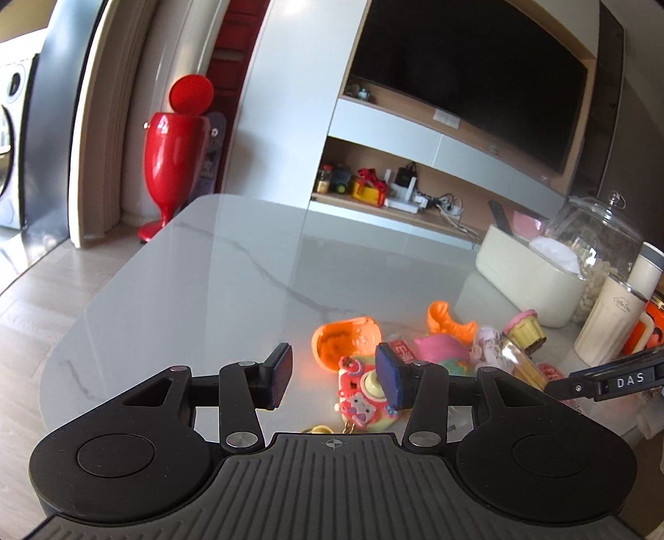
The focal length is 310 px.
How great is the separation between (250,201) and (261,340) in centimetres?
41.2

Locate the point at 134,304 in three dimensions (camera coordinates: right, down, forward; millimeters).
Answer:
(-174, 26, 232)

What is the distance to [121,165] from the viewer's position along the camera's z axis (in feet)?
3.668

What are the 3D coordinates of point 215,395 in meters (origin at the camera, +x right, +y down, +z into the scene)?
(-0.037, 0.037, 0.087)

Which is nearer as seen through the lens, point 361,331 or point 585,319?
point 361,331

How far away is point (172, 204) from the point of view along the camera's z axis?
3.599 feet

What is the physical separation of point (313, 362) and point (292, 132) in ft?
4.349

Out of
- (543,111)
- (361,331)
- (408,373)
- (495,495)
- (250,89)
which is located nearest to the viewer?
(495,495)

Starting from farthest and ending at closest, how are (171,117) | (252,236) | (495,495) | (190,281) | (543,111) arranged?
(543,111) > (171,117) > (252,236) > (190,281) > (495,495)

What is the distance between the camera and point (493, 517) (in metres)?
0.036

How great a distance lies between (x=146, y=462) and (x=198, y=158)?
1.221 meters

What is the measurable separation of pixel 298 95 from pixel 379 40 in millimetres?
526

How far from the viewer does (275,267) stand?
14.48 inches

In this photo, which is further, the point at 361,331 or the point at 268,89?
the point at 268,89

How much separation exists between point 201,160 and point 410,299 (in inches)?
41.04

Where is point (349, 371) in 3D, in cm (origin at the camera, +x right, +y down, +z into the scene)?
(1.1, 6.5, 20.2)

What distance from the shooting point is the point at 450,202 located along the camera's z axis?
191.4cm

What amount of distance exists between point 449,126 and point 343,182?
727 millimetres

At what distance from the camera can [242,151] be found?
134.3 centimetres

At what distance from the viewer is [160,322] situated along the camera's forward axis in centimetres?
22.6

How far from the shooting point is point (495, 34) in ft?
4.008

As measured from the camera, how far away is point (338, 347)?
237mm
